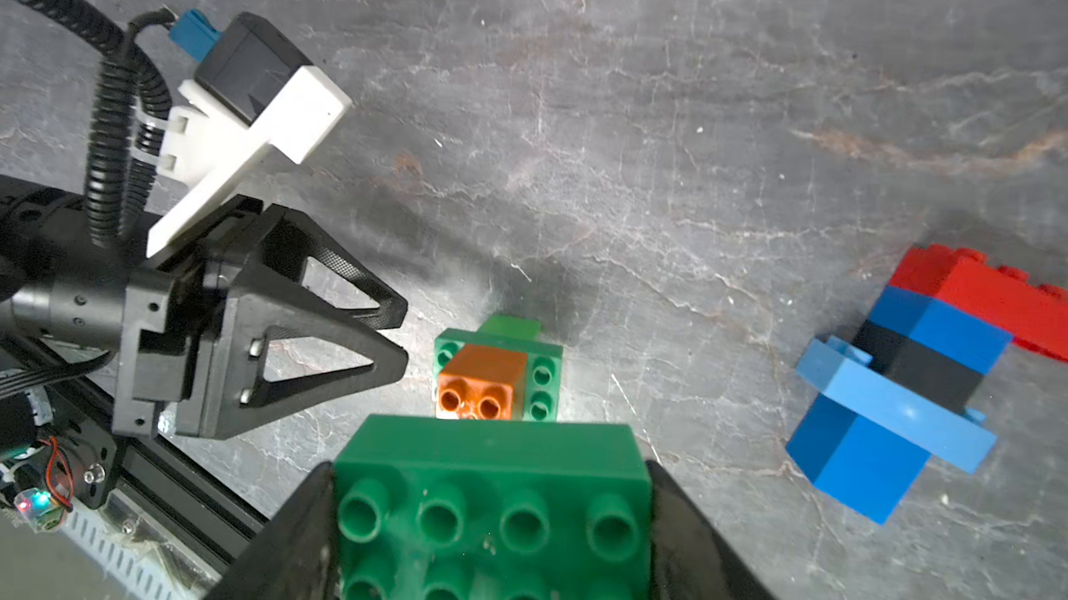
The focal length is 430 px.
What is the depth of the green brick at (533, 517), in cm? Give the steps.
Actual span ≈ 6.1 cm
Edges: (337, 517), (653, 517)
Apparent span = 653 − 337 = 316 px
Distance = focal length × actual span ÷ apparent span = 430 × 6.1 ÷ 316 = 8.3 cm
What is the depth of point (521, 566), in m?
0.082
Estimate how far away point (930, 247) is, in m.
0.203
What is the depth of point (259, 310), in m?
0.161
